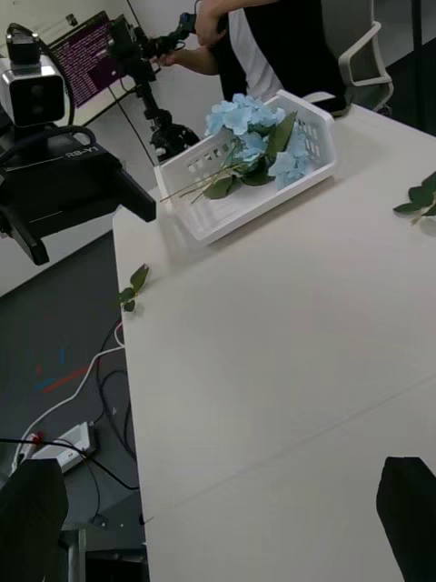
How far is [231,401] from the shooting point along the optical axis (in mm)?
522

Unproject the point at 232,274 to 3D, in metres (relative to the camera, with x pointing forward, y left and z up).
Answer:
(0.696, -0.038, 0.035)

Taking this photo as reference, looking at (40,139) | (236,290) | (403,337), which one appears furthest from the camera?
(236,290)

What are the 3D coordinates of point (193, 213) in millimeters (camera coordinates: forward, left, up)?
(886, 48, 196)

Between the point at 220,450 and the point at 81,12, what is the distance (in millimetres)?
2172

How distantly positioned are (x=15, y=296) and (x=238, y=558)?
287.6 cm

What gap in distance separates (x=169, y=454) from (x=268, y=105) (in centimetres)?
79.1

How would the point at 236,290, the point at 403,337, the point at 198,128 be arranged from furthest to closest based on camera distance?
the point at 198,128, the point at 236,290, the point at 403,337

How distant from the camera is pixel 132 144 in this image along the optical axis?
2321 mm

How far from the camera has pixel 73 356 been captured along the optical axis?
2.004 meters

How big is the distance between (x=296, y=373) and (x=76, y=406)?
4.996 ft

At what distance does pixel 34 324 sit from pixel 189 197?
75.64 inches

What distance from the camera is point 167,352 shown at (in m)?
0.641

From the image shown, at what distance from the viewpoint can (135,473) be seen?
4.494 feet

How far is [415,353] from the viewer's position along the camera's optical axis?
44.9cm

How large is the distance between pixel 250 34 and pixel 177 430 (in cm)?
119.6

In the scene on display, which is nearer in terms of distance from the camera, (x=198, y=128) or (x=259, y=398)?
(x=259, y=398)

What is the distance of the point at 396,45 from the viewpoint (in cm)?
245.3

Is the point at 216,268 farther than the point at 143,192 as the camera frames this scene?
Yes

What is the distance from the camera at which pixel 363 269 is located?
566 millimetres

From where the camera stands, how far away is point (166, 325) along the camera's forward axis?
2.250 feet

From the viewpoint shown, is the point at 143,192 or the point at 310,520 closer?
the point at 143,192

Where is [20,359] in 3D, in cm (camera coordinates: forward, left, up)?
(220.6, 120.0, -41.9)
